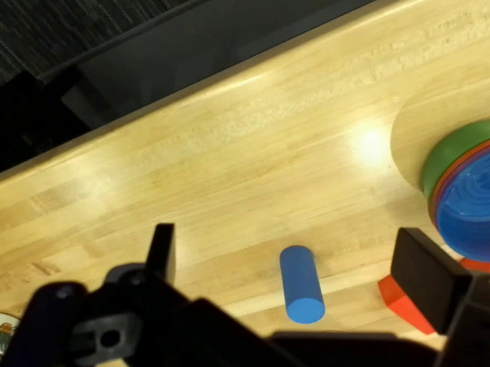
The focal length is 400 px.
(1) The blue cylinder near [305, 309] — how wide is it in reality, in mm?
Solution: 36 millimetres
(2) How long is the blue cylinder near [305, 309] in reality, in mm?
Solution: 83 millimetres
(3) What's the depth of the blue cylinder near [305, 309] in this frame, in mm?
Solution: 388 millimetres
